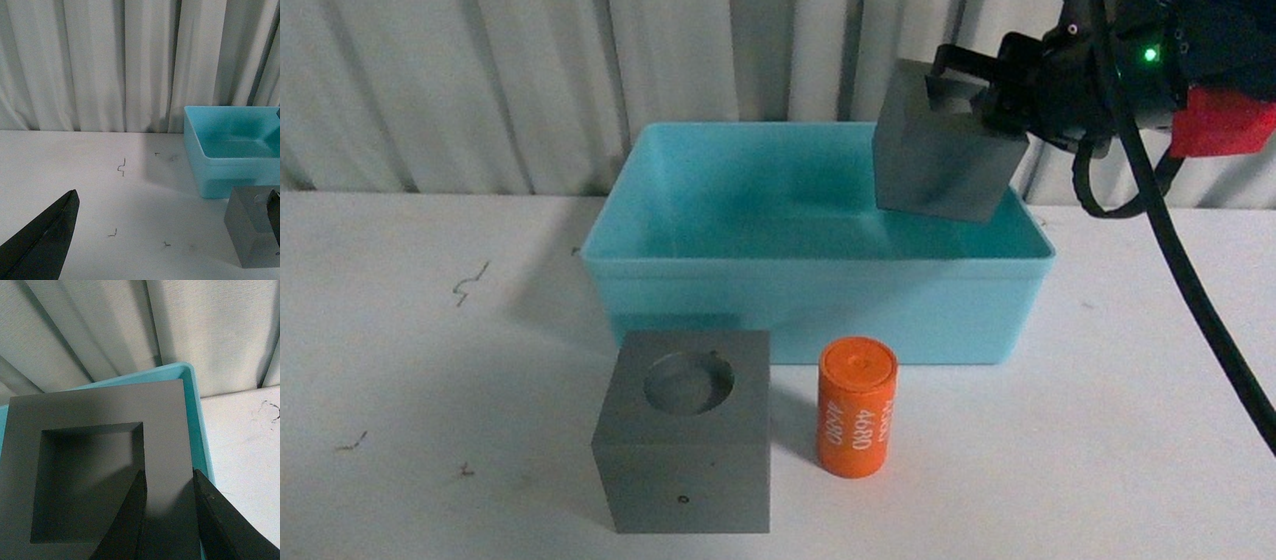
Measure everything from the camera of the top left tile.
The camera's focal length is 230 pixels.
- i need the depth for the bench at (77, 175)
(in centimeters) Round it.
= 52
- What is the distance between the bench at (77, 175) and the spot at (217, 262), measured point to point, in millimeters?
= 326
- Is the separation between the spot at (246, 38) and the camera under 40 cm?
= no
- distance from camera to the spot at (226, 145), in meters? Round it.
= 0.62
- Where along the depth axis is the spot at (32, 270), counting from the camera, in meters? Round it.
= 0.07
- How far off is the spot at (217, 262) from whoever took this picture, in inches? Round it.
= 13
